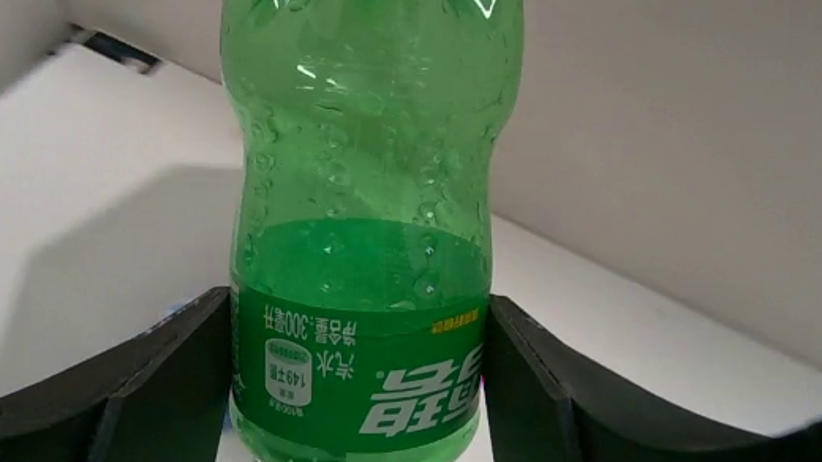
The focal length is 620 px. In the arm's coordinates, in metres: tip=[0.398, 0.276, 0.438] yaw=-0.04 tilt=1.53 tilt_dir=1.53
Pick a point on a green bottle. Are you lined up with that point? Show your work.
Green bottle: at (378, 378)
Where the gripper would land if it went straight down: (358, 310)
Offset right in the image ≈ 0.004 m
Offset up in the image ≈ -0.027 m
Image right, in the arm's axes = (cos(yaw), sin(yaw)) = (cos(-0.04), sin(-0.04)) = (0.999, -0.040)
Image up, in the arm's axes = (-sin(yaw), cos(yaw)) = (0.040, 0.999)
Move = offset right * image right + offset up * image up = 0.004 * (0.999, -0.040) + (-0.027) * (0.040, 0.999) = (0.003, -0.027) m
New position = tip + move = (0.398, 0.276) + (0.003, -0.027) = (0.401, 0.249) m
Length of the move = sqrt(0.003^2 + (-0.027)^2) = 0.027 m
Lined up (within 0.02 m)? 0.027 >= 0.02, so no
